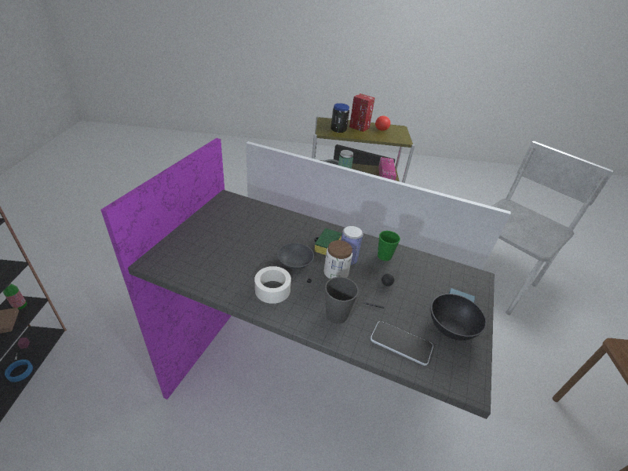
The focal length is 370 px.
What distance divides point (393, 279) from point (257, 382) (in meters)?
0.948

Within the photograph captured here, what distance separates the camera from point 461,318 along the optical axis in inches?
42.94

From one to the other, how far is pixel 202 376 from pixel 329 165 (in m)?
1.139

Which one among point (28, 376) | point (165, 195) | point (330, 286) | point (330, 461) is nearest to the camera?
point (330, 286)

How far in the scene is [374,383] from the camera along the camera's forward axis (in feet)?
5.851

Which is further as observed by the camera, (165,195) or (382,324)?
(165,195)

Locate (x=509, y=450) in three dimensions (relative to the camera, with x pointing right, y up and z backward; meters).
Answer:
(0.843, -0.924, -1.593)

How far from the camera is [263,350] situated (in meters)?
1.874

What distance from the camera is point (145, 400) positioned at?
162.8cm

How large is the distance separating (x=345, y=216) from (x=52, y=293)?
1.677 metres

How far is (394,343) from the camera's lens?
39.47 inches

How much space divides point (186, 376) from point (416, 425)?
107.1 cm

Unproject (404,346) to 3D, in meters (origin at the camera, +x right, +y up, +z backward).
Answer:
(0.244, -0.299, -0.997)

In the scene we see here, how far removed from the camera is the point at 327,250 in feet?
3.771

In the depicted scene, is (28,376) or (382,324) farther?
(28,376)

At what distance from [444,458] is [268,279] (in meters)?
1.120

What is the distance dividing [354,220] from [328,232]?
0.367 meters

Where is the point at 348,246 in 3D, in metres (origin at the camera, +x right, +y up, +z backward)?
(0.108, -0.035, -1.147)

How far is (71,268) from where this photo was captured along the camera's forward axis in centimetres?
220.2

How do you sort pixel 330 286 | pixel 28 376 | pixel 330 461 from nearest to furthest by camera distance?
pixel 330 286, pixel 330 461, pixel 28 376

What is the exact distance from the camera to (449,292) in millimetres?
1162

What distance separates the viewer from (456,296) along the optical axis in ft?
3.585
